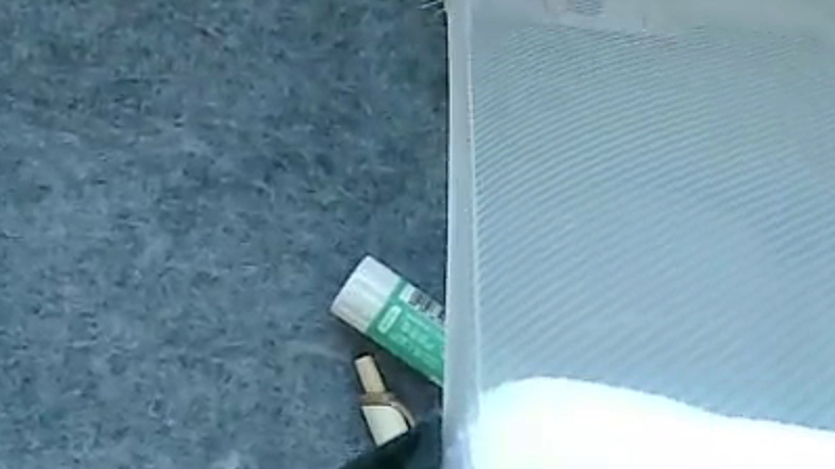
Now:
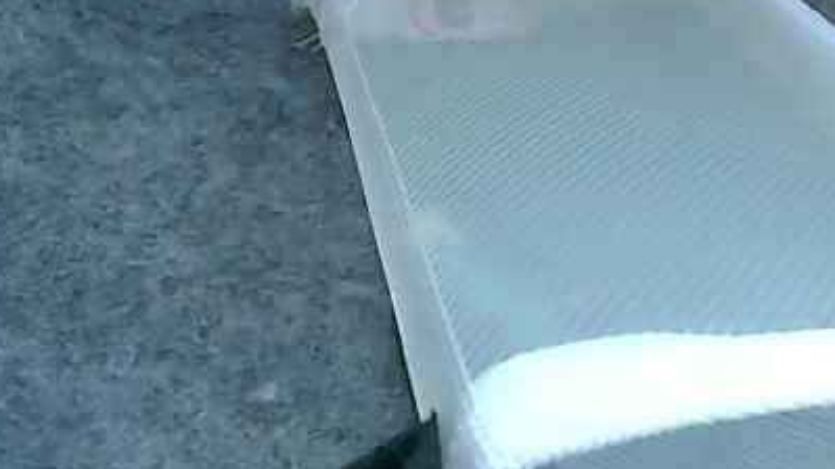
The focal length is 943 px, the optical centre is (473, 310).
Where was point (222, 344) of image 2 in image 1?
[179, 416]
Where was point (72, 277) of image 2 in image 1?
[20, 365]
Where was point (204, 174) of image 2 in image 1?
[139, 246]
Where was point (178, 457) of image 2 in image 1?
out of view
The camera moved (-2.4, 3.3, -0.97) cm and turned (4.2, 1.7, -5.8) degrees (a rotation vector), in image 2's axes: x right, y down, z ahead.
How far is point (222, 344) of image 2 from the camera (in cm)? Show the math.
In image 1: (179, 416)
Lens distortion: small
Without the rotation = (179, 416) rotated by (-4.2, -1.7, 5.8) degrees = (132, 456)
Parallax in y = 456 - 344 = 112 px
Pixels from centre = 456 - 310 = 146 px
Depth = (focal length · move down - pixels from centre · move ahead) / parallax = (943 · 3.3 - 146 · (-0.97)) / 112 = (3111.9 - (-141.62)) / 112 = 3253.52 / 112 = 29.0 cm
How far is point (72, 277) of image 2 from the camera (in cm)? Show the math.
In image 1: (20, 365)
Lens distortion: small
Without the rotation = (20, 365) rotated by (-4.2, -1.7, 5.8) degrees = (-24, 387)
Parallax in y = 387 - 277 = 110 px
Pixels from centre = 387 - 310 = 77 px
Depth = (focal length · move down - pixels from centre · move ahead) / parallax = (943 · 3.3 - 77 · (-0.97)) / 110 = (3111.9 - (-74.69)) / 110 = 3186.59 / 110 = 29.0 cm
